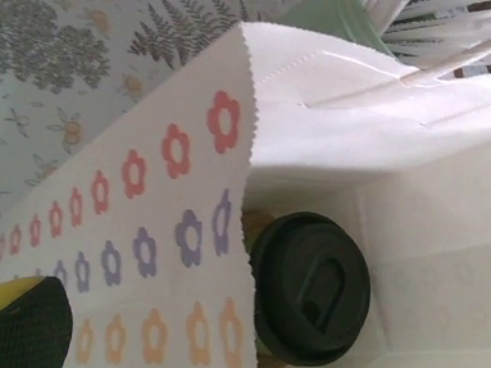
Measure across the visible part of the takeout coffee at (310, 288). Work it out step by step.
Actual size ~ 8.7 cm
Opposite edges: (306, 211), (316, 366)
Size in pixels = sqrt((316 - 306)**2 + (366 - 211)**2) = 155 px
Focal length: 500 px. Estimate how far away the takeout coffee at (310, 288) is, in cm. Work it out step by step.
Depth = focal length * actual size / size in pixels = 500 * 8.7 / 155 = 28.1 cm
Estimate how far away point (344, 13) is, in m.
0.367
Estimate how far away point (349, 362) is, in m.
0.314
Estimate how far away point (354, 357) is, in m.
0.317
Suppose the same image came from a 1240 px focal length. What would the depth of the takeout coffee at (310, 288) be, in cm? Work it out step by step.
Depth = focal length * actual size / size in pixels = 1240 * 8.7 / 155 = 69.6 cm
